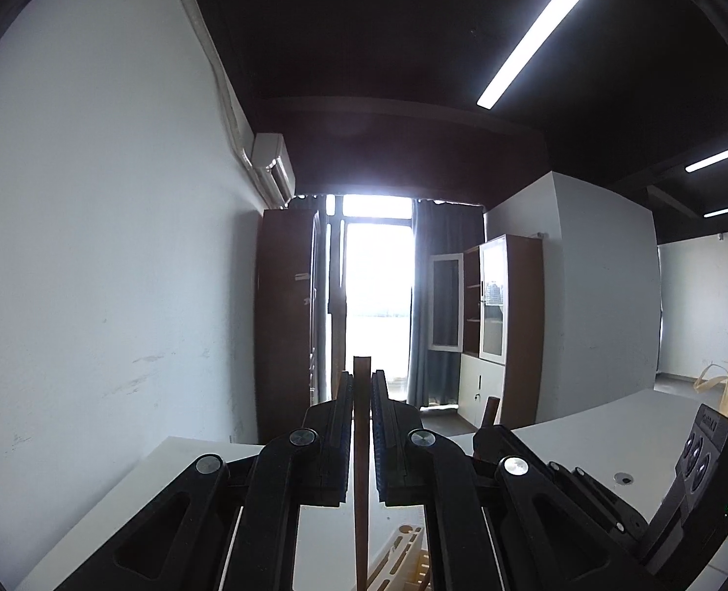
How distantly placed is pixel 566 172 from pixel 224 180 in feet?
8.867

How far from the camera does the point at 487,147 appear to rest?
8.198 ft

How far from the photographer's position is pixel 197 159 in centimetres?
107.4

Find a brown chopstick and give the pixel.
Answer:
[361, 484]

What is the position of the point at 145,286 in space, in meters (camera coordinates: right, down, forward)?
(-0.714, -0.037, 0.791)

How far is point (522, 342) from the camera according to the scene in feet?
7.149

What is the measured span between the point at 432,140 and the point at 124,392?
2.875 m

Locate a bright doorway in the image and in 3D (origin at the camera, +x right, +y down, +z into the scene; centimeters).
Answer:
(378, 307), at (16.9, 13.7, 338.7)

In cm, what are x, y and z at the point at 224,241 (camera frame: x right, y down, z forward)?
(-77.1, -30.5, 152.3)

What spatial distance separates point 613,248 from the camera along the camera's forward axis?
2016 mm

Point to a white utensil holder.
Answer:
(396, 582)

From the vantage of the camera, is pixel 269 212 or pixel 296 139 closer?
pixel 269 212

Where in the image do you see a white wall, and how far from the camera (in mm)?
(110, 278), 606 mm

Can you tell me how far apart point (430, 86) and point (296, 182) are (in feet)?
5.675

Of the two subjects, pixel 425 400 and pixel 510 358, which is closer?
pixel 510 358

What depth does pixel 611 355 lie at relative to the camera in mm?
1964

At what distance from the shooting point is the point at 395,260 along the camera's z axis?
3.409 meters

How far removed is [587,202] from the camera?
2.019m

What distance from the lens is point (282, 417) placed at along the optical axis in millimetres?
2164

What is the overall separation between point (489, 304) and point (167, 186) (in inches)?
98.09
